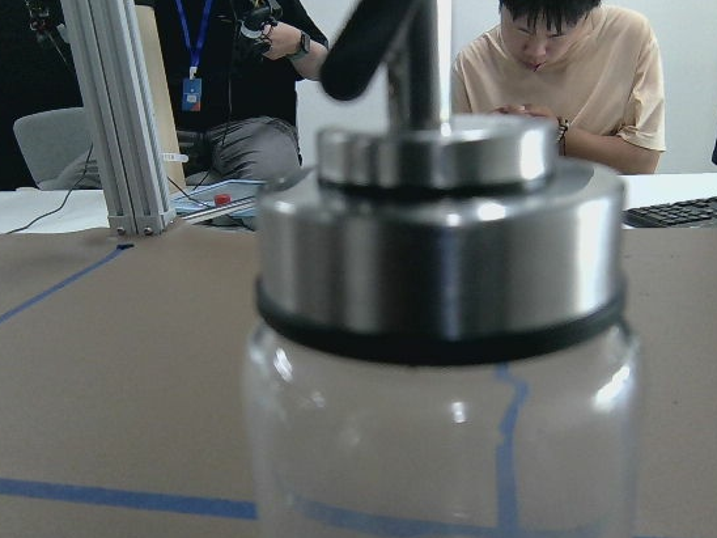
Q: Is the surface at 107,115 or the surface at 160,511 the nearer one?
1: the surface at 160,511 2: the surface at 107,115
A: 1
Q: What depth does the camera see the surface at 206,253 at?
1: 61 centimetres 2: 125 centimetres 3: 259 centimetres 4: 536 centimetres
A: 1
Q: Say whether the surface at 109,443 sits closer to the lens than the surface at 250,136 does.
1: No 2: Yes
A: 2
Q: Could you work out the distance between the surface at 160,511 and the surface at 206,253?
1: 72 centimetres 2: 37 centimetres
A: 2
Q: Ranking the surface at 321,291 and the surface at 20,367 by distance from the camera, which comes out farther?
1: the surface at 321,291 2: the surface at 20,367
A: 2
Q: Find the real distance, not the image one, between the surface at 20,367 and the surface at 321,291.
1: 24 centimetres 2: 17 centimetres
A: 1
